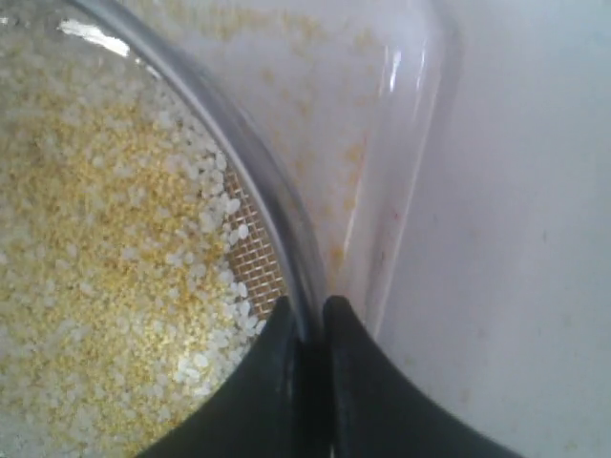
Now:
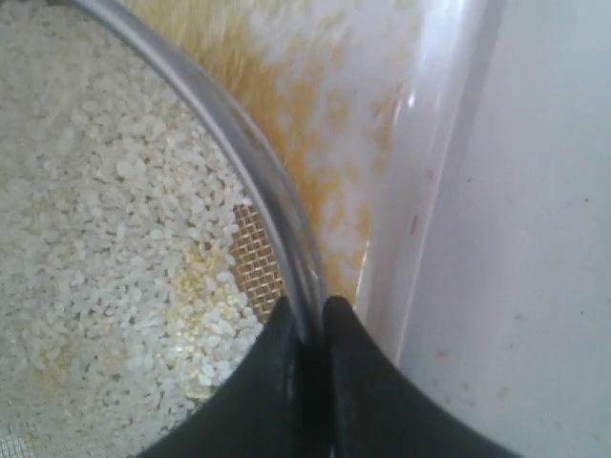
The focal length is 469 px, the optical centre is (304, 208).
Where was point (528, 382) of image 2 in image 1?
[489, 407]
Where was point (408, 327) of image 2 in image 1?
hidden
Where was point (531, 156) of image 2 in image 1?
[497, 203]
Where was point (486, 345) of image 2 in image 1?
[452, 374]
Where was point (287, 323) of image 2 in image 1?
on the gripper
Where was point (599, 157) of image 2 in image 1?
[560, 207]
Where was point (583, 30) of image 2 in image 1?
[550, 86]
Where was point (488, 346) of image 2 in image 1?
[453, 375]
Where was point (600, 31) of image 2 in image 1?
[566, 87]
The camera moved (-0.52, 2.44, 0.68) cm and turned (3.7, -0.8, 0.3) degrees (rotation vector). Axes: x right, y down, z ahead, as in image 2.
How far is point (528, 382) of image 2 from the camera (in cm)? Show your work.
In image 1: (489, 407)
Lens distortion: small
With the camera's turn undone = (489, 407) rotated by (-3.7, 0.8, -0.3) degrees = (504, 444)
Shift in y = 444 - 382 = 62 px
Pixels from centre = 444 - 208 = 236 px
Depth = (focal length * move down - pixels from centre * move ahead) / shift = (469 * 2.44 - 236 * 0.68) / 62 = (1144.36 - 160.48) / 62 = 983.88 / 62 = 15.9 cm
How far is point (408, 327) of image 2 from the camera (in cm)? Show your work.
In image 1: hidden, so can't triangulate
Depth ≈ 16.3 cm
